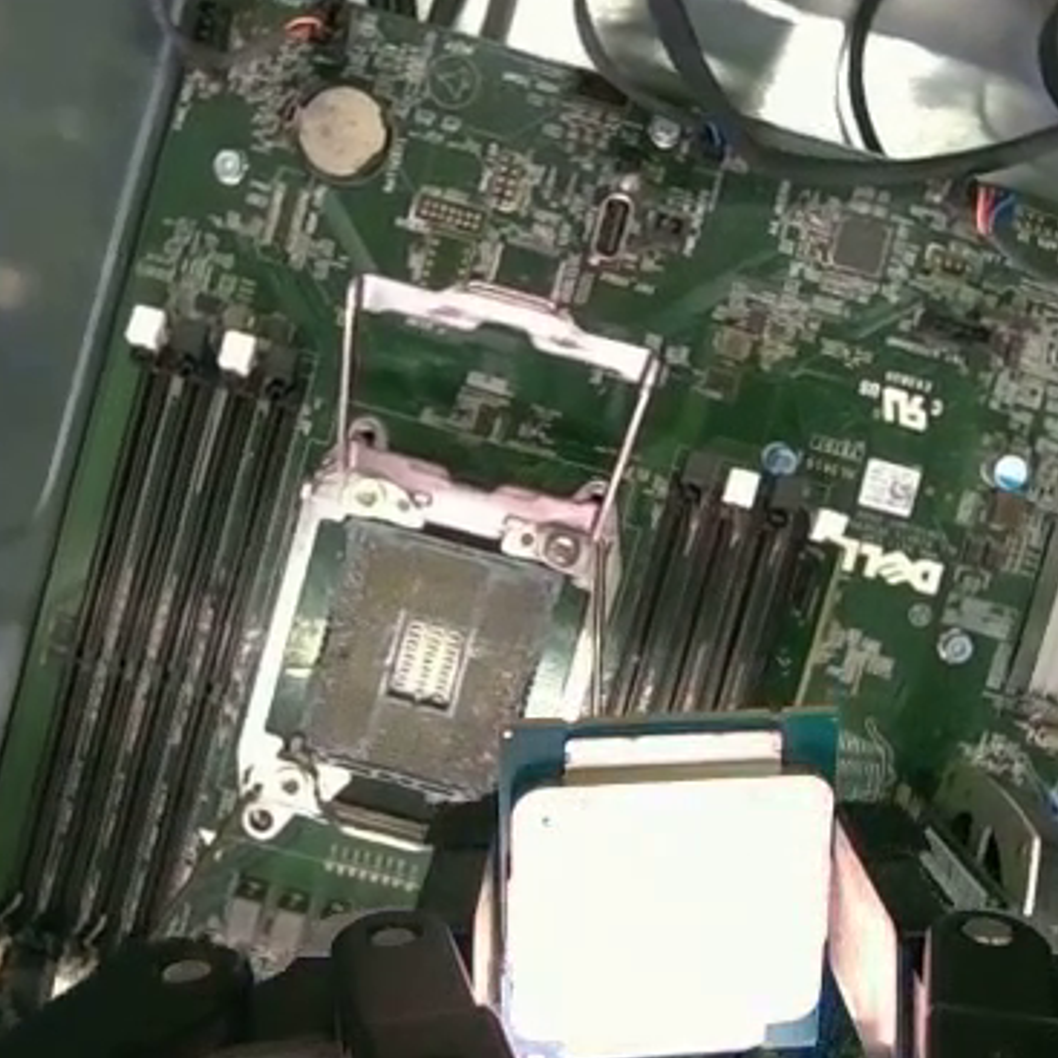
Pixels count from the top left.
the cpu or the open socket farther away: open socket
the open socket width (real) (millimetres): 75
longest extent of the open socket (millimetres): 133
camera depth of the motherboard (millimetres): 273
